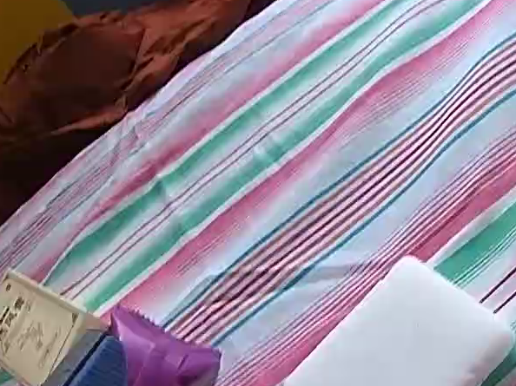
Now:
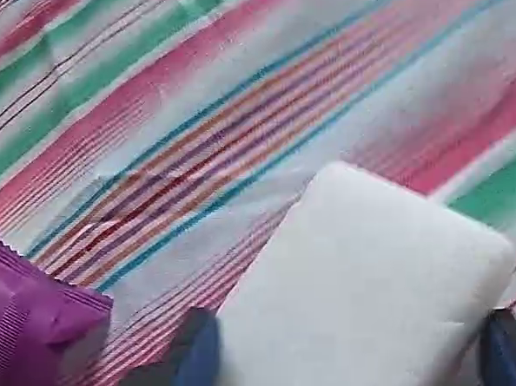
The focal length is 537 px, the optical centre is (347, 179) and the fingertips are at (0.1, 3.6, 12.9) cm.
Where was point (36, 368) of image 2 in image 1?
out of view
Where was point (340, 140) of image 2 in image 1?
[368, 239]
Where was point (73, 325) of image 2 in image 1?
[195, 367]
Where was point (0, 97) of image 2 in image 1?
[127, 225]
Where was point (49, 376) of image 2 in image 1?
out of view
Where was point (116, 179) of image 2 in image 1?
[221, 275]
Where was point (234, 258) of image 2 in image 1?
[305, 318]
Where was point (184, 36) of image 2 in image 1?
[261, 179]
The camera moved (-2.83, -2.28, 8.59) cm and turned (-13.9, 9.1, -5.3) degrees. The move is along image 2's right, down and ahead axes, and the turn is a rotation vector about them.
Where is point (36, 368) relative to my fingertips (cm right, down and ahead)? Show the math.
In image 1: out of view, so can't triangulate
Depth ≈ 13.5 cm
Right of the camera ≈ -9.4 cm
Down from the camera ≈ 5.7 cm
Offset = (right, down, depth) - fingertips = (-9.4, 5.7, 13.5) - (0.1, 3.6, 12.9) = (-9.5, 2.1, 0.6) cm
Would closing now pinch that exact spot? no
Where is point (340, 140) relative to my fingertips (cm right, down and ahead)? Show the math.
In image 1: (368, 239)
Lens distortion: small
With the camera's turn undone = (368, 239) rotated by (13.9, -9.1, 5.3) degrees = (282, 106)
Parallax in x = 282 - 340 = -58 px
Pixels from centre = 282 - 347 = -65 px
Depth = (focal length · move right - pixels from centre · move ahead) / parallax = (537 · (-2.83) - (-65) · 8.59) / (-58) = (-1519.71 - (-558.35)) / (-58) = -961.36 / (-58) = 16.6 cm
Right of the camera = (x - centre x) · depth / focal length = (340 - 347) · 16.6 / 537 = -0.2 cm
Down from the camera = (y - centre y) · depth / focal length = (140 - 179) · 16.6 / 537 = -1.2 cm
Offset = (right, down, depth) - fingertips = (-0.2, -1.2, 16.6) - (0.1, 3.6, 12.9) = (-0.3, -4.8, 3.7) cm
Would closing now pinch that exact spot? no
